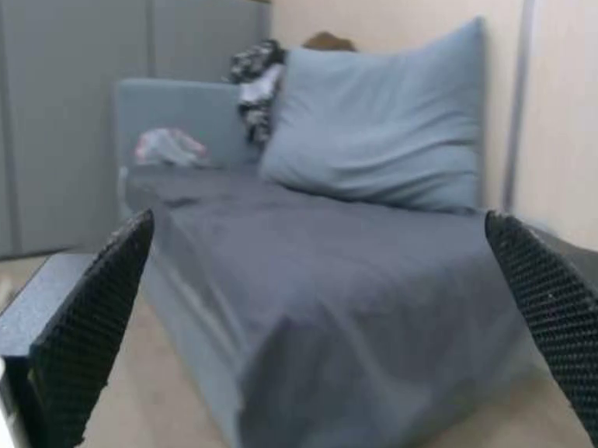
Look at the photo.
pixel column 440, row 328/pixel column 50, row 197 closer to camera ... pixel column 440, row 328
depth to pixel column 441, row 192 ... 3.1 feet
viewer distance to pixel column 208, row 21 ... 5.4 feet
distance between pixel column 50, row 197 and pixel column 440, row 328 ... 4.8 feet
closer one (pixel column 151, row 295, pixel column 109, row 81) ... pixel column 151, row 295
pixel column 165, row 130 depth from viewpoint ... 4.6 feet
